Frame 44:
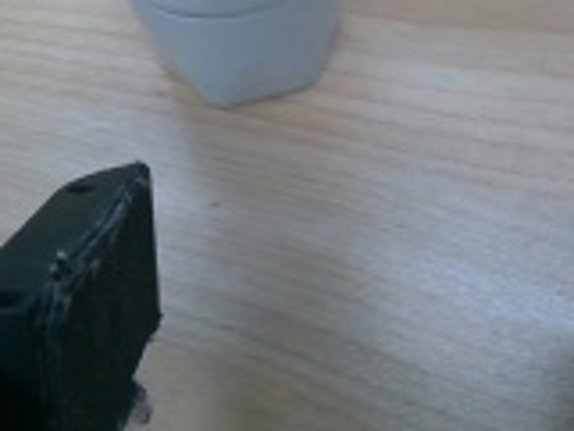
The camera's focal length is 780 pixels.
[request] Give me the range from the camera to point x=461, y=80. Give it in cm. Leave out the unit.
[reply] 14.1
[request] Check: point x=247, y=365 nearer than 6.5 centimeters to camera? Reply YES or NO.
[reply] NO
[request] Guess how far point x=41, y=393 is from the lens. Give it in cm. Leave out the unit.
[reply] 7.0
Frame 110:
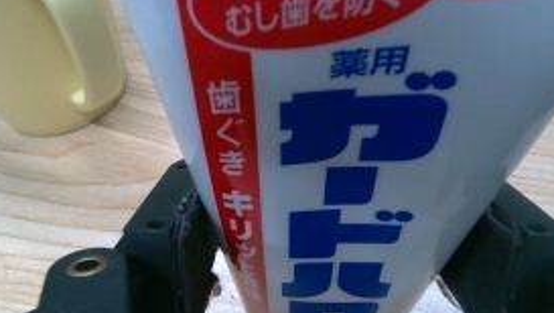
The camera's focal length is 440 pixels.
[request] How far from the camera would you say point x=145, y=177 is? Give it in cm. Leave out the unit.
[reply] 20.4
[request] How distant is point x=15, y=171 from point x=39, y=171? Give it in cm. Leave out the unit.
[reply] 1.2
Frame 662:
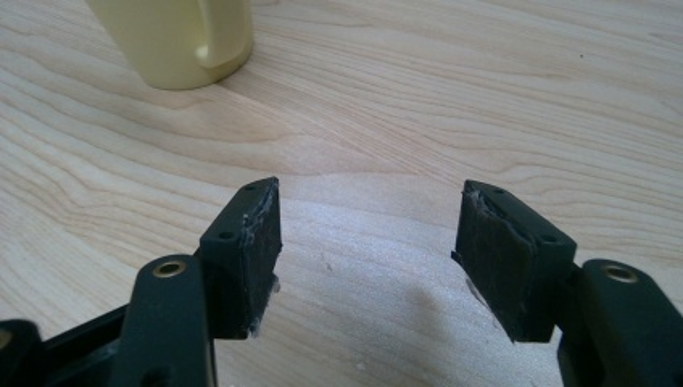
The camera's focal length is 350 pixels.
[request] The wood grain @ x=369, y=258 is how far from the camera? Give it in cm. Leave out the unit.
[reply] 13.1
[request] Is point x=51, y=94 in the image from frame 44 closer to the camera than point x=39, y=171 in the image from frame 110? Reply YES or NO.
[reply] YES
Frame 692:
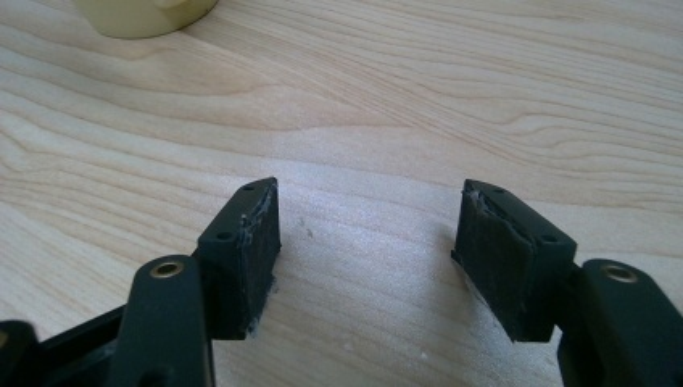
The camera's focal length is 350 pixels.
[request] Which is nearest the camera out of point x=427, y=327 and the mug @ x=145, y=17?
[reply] point x=427, y=327
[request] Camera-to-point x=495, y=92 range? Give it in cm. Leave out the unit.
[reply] 14.1
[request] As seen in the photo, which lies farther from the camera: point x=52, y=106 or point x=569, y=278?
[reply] point x=52, y=106
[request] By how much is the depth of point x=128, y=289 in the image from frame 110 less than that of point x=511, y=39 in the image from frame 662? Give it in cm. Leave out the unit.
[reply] 14.2
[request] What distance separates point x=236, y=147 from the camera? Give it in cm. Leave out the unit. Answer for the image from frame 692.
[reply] 12.8
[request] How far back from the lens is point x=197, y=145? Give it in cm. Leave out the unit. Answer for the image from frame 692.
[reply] 12.8
